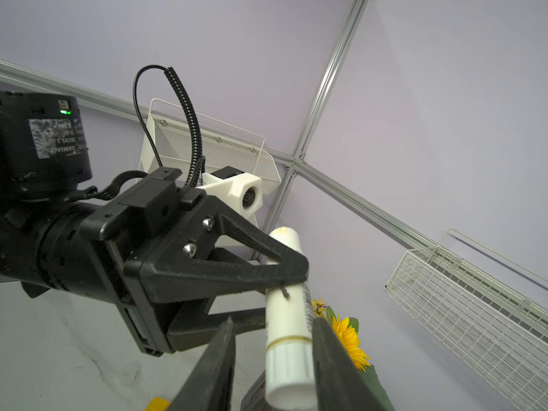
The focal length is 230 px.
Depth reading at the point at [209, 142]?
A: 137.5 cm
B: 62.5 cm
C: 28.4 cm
B
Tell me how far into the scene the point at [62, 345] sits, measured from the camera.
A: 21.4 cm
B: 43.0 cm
B
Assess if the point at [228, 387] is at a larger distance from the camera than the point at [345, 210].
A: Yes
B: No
B
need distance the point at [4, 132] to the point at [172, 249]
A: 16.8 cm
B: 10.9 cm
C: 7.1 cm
B
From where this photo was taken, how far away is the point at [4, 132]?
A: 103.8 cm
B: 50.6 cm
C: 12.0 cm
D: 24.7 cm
C
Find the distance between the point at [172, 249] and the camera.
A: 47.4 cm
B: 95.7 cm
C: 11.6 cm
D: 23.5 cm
C
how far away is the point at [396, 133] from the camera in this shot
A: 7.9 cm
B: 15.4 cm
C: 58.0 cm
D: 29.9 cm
C
